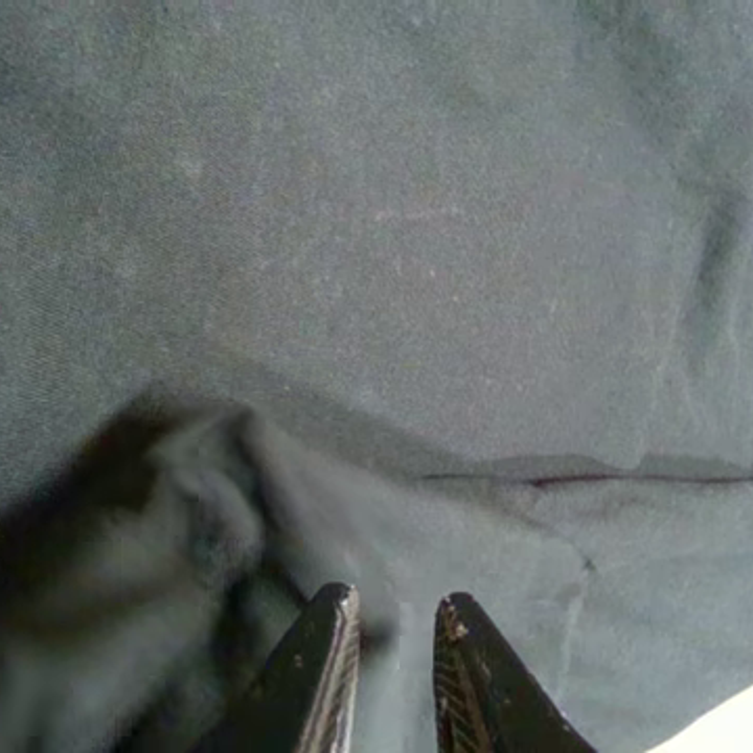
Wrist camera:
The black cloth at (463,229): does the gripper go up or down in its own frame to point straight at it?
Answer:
Up.
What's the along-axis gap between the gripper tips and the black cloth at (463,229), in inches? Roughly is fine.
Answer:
5 inches.
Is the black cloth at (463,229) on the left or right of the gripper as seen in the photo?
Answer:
Right.
